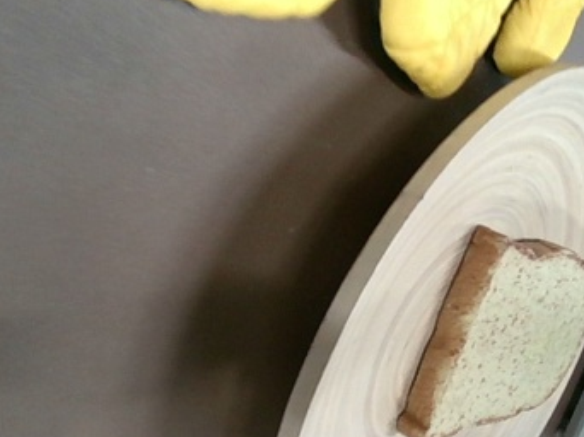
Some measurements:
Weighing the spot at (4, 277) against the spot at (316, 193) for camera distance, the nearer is the spot at (4, 277).
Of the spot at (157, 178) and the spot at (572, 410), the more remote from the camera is the spot at (572, 410).
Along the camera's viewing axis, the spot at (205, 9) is 0.172 m out.
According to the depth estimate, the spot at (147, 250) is 0.198 m from the camera.
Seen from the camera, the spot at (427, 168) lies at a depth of 0.221 m.
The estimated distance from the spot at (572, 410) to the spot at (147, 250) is 0.588 m.
